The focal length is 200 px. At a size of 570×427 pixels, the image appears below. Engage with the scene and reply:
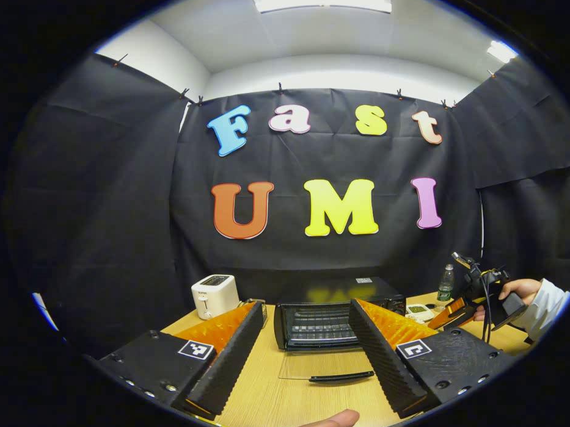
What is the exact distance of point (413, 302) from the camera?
1.926 ft

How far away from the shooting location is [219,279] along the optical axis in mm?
689

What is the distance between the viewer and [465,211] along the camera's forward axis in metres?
0.715

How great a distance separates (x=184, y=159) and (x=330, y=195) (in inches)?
31.76

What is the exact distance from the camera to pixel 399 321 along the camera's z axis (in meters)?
0.088

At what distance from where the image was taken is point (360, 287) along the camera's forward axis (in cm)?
48.8

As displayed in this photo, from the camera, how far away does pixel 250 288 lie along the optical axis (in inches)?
33.00

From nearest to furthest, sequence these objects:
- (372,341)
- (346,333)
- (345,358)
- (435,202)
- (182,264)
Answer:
(372,341) → (345,358) → (346,333) → (435,202) → (182,264)

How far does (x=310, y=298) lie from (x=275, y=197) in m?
0.551

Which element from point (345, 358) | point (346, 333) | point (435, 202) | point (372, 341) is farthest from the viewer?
point (435, 202)

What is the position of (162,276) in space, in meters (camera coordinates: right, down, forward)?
(-0.616, 0.339, 0.774)

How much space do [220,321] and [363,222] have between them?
80.4 centimetres

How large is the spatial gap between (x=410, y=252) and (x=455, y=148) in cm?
76.8

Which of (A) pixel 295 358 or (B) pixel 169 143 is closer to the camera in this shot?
(A) pixel 295 358

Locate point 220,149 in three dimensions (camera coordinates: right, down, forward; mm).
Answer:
(-353, -389, 954)

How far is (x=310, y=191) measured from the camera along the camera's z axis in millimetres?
856

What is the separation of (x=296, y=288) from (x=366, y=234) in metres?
0.443

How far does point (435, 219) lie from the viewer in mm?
748

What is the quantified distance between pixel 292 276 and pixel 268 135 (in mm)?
784

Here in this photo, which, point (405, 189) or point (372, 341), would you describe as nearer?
point (372, 341)

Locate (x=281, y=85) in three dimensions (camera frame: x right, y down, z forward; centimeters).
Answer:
(-5.5, -94.3, 100.4)

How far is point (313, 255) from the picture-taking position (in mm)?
820

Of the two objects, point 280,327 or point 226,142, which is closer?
point 280,327
